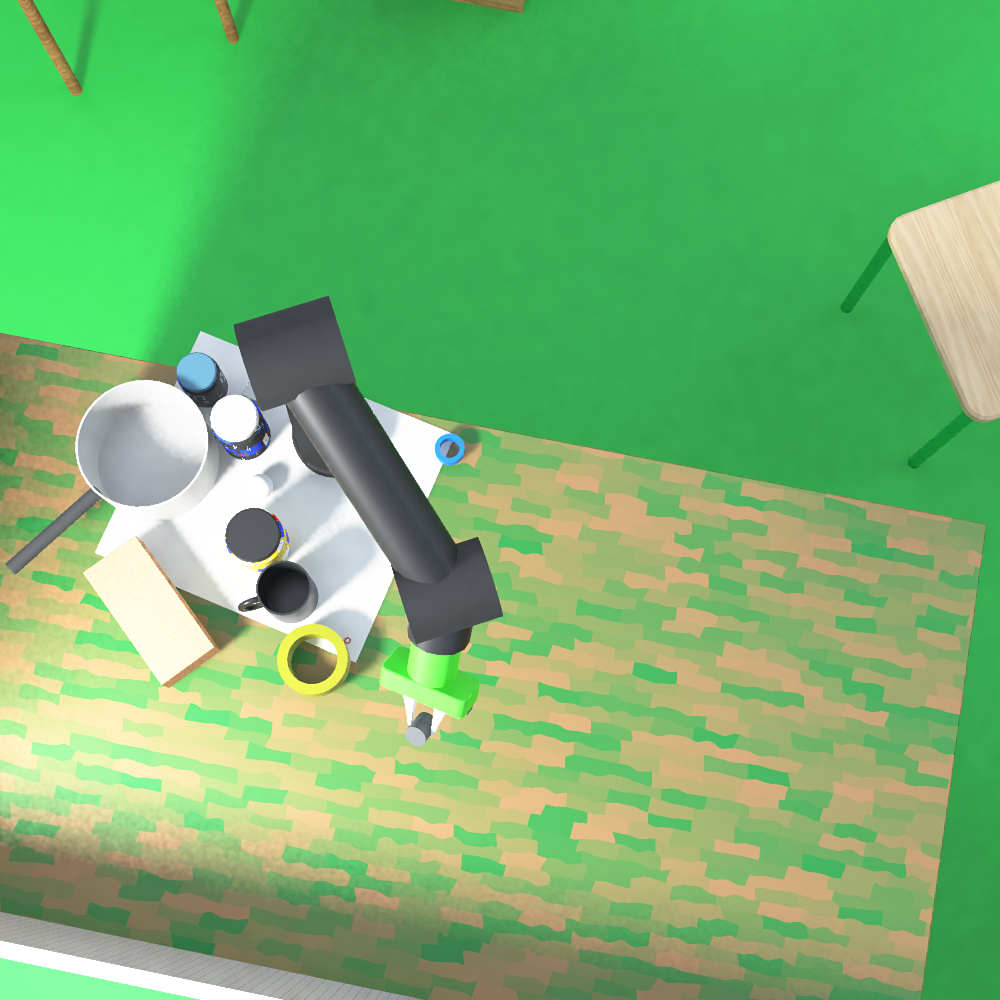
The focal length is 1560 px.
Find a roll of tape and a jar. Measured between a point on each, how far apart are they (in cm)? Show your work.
Roll of tape: pixel (292, 645), depth ≈ 236.6 cm
Jar: pixel (201, 379), depth ≈ 239.0 cm
Gap in the image plane ≈ 43.0 cm
Depth gap = 239.0 − 236.6 = 2.4 cm
Total distance = √(gap in the image plane² + depth gap²) = √(43.0² + 2.4²) = 43.1 cm
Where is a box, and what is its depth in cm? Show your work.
Position in the image: (151, 612)
Edge pixels: (110, 554), (193, 670)
Size in pixels = √((193 − 110)² + (670 − 554)²) = 143 px
Actual size ≈ 22.0 cm
Depth = focal length × actual size / size in pixels = 1560 × 22.0 / 143 = 240.0 cm
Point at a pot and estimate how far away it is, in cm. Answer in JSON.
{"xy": [138, 458], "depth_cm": 246.2}
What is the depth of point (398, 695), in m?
2.394
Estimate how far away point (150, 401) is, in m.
2.469
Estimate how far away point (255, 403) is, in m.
2.476
